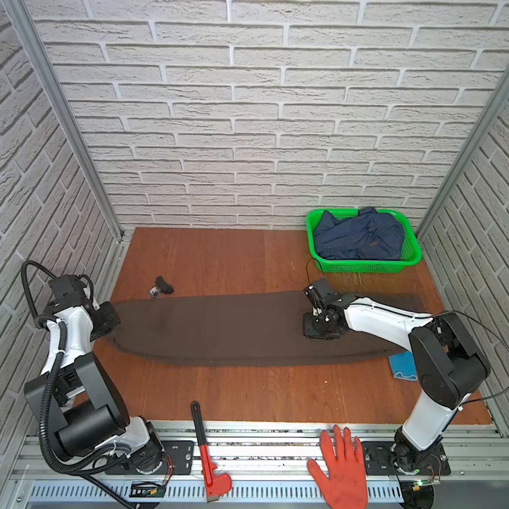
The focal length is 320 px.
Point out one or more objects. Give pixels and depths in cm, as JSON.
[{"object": "navy blue trousers", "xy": [372, 235], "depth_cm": 114.3}, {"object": "small black electronics box", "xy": [138, 489], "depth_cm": 73.8}, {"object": "red pipe wrench", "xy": [216, 481], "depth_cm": 71.0}, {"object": "green plastic basket", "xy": [411, 254], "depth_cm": 110.3}]
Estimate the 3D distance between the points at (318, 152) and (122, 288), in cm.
79.4
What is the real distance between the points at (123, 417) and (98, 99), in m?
0.851
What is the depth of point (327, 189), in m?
1.141
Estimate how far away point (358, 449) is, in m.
0.763
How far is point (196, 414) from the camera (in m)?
0.806
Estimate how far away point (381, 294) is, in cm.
108.0
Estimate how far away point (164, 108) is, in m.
0.908
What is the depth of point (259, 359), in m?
0.920
